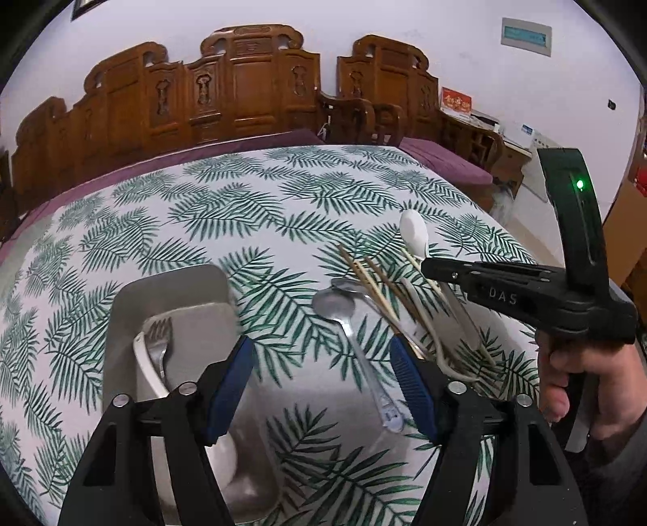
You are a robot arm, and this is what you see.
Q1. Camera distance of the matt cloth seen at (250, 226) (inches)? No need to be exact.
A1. 14 in

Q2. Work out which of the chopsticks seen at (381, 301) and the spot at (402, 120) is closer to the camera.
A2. the chopsticks seen at (381, 301)

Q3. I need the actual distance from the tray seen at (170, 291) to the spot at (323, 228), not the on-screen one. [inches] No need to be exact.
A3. 9 in

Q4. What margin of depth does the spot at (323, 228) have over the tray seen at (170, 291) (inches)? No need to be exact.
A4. 6 in

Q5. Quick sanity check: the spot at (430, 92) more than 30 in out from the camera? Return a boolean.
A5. true

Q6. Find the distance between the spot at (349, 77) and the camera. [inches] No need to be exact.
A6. 41 in

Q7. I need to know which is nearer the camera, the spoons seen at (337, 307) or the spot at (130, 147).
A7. the spoons seen at (337, 307)

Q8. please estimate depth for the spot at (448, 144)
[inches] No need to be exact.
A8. 49 in

